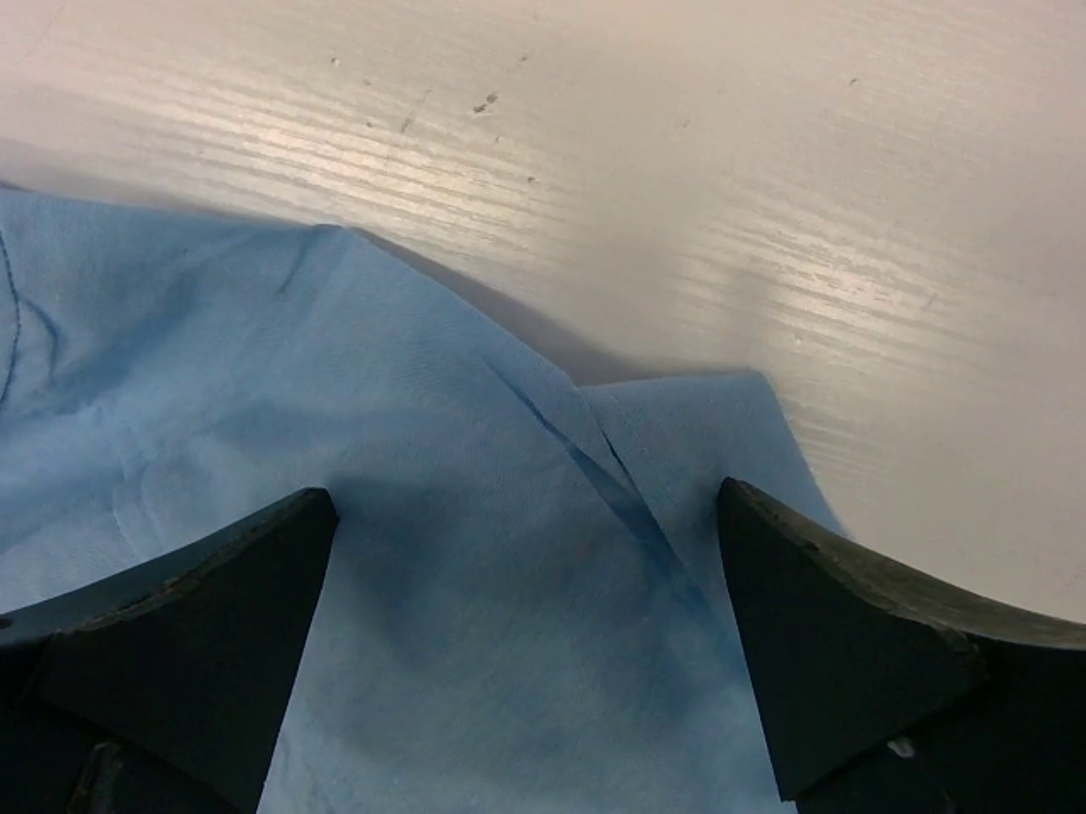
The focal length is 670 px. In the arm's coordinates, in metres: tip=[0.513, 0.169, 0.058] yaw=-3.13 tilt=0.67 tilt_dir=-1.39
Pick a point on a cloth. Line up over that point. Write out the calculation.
Cloth: pixel (521, 648)
Spot straight below the gripper: (522, 498)
Offset right in the image: about -0.001 m
Offset up in the image: about -0.037 m
Image right, in the arm's axes = (cos(yaw), sin(yaw)) = (cos(-3.13), sin(-3.13)) = (-1.000, -0.012)
Image up, in the arm's axes = (-sin(yaw), cos(yaw)) = (0.012, -1.000)
Move = offset right * image right + offset up * image up = -0.001 * (-1.000, -0.012) + (-0.037) * (0.012, -1.000) = (0.001, 0.037) m
New position = tip + move = (0.513, 0.169) + (0.001, 0.037) = (0.514, 0.206) m
Distance to move = sqrt(0.001^2 + 0.037^2) = 0.037 m
Lined up already (within 0.02 m)? 0.037 >= 0.02, so no
